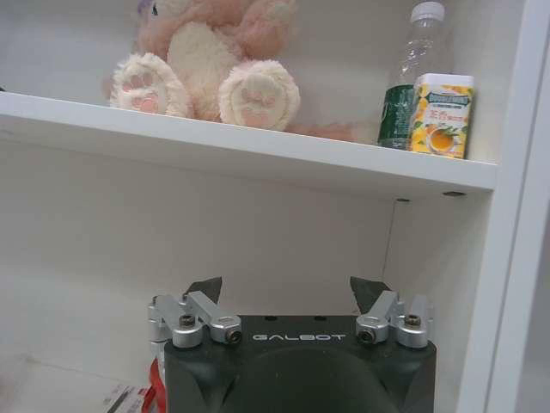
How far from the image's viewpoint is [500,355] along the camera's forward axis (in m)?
0.229

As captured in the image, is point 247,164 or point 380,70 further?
point 380,70

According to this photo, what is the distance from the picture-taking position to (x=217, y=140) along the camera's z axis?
0.245 meters

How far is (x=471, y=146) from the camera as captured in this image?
0.896 feet

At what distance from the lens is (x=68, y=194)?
1.649 ft

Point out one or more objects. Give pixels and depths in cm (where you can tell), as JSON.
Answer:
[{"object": "bear", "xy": [210, 56], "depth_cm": 37.0}, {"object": "small drink carton", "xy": [443, 114], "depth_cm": 27.7}, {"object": "green-labelled water bottle", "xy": [411, 82]}]

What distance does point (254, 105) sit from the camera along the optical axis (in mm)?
284

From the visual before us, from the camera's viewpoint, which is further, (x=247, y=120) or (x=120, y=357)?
(x=120, y=357)

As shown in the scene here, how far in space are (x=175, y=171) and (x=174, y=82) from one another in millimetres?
202

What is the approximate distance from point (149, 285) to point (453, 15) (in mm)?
513

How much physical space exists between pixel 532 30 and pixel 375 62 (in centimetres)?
25.8

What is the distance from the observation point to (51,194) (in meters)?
0.505

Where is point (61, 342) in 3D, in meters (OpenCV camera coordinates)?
(-0.316, 0.200, 0.499)

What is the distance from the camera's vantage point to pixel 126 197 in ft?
1.623

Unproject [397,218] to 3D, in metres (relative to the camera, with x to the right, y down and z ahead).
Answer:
(0.167, 0.013, 0.445)

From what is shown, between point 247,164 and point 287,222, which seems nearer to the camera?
point 247,164

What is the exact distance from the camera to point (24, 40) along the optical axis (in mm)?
512

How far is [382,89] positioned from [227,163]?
0.270 m
